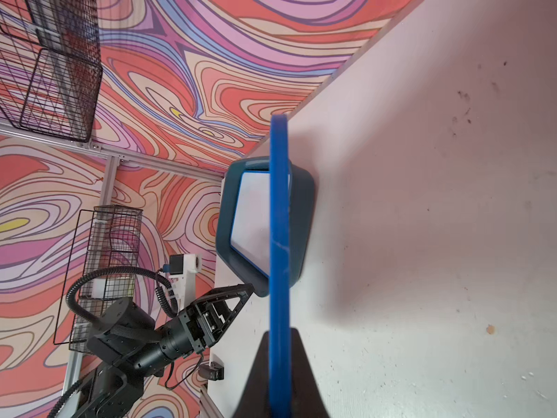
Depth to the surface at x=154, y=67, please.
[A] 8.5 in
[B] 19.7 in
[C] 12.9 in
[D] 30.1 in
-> B
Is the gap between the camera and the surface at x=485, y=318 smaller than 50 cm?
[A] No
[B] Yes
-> B
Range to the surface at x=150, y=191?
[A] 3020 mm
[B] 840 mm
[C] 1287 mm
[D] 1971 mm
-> B
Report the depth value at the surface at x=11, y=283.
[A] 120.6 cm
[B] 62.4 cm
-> B
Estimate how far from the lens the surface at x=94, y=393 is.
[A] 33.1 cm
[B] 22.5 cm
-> A
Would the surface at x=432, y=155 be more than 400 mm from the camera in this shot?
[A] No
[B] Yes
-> A
